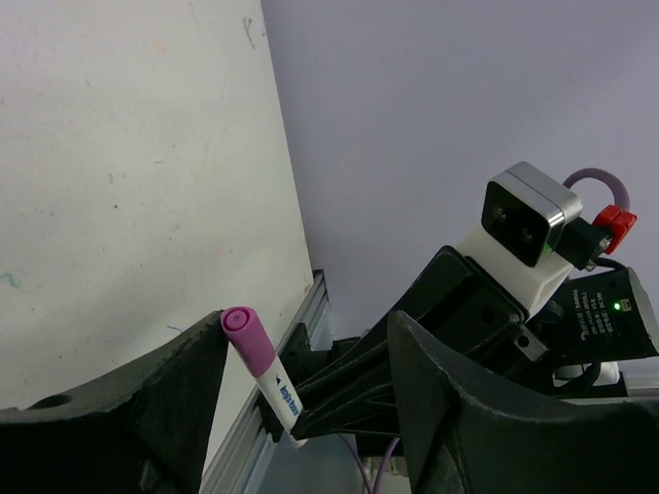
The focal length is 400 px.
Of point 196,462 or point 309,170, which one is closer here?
point 196,462

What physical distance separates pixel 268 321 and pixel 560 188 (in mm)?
428

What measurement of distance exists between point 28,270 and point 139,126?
0.15 meters

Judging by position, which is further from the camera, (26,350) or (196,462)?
(26,350)

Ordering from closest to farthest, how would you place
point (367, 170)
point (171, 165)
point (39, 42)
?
1. point (39, 42)
2. point (171, 165)
3. point (367, 170)

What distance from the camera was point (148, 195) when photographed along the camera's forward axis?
0.33 m

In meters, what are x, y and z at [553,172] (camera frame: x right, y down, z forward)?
(0.386, -0.138, 0.707)

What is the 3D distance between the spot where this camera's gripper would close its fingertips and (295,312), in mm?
527

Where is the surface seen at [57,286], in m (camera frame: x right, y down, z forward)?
(-0.165, 0.022, 0.235)

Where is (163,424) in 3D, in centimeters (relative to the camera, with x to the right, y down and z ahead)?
(-3.6, 3.7, 8.4)

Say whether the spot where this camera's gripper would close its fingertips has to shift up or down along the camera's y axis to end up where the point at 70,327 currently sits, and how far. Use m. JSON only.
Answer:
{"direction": "down", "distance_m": 0.023}

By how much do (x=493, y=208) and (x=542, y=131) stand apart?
58.1 centimetres

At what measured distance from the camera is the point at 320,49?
0.71 metres

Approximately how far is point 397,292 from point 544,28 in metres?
0.53

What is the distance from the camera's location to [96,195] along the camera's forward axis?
27.1cm

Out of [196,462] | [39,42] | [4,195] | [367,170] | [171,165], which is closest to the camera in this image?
[196,462]

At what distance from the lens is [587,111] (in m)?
0.67

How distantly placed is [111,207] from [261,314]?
0.28 metres

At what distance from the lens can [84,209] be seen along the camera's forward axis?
0.26 m

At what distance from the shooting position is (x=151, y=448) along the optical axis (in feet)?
0.26

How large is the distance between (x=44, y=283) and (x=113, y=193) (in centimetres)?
8.5

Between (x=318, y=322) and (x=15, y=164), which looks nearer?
(x=15, y=164)

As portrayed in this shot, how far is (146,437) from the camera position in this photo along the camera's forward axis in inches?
2.98

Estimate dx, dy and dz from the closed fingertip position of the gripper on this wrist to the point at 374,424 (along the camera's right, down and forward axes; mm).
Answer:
(29, 69, 66)

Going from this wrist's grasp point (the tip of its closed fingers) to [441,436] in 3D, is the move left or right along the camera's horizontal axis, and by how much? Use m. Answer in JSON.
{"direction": "right", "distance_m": 0.030}

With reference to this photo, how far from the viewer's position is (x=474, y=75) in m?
0.68

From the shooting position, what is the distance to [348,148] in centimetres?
75.3
